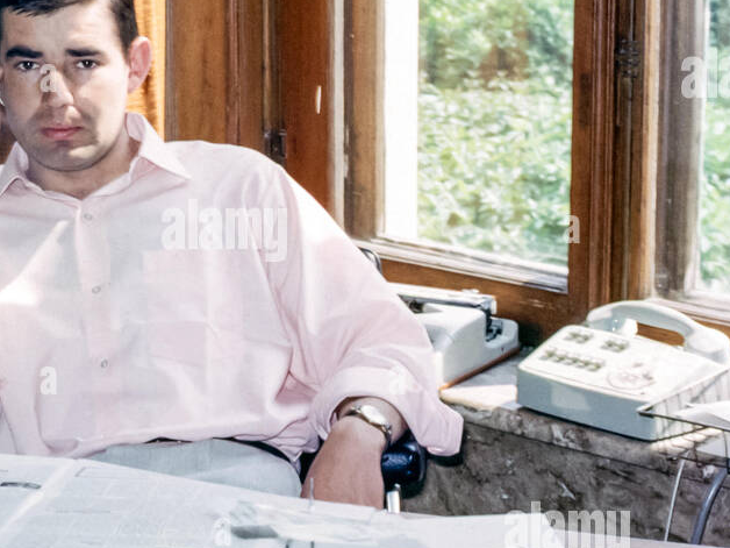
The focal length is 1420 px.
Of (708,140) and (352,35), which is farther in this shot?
(352,35)

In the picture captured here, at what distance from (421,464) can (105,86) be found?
27.9 inches

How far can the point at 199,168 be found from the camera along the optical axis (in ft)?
6.94

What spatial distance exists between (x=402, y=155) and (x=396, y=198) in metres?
0.09

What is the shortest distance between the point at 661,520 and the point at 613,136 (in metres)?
0.59

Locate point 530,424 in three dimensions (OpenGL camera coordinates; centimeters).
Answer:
(24, -22, -215)

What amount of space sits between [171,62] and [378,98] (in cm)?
40

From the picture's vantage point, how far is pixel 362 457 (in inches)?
68.0

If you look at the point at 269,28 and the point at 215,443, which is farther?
the point at 269,28

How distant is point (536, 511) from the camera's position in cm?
222

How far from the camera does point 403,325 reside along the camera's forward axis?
199cm

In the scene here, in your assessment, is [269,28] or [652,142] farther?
[269,28]

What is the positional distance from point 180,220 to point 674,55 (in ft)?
2.58

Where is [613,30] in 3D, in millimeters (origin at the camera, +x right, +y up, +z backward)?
(377, 372, -2223)

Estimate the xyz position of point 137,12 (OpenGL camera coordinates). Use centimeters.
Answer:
(-39, 45, -243)

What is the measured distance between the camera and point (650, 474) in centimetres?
207

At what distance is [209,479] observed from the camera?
1873mm

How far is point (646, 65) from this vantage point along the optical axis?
2212mm

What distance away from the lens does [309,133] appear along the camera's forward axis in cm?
265

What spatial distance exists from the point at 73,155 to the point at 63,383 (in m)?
0.32

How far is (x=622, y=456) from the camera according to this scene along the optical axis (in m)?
2.06
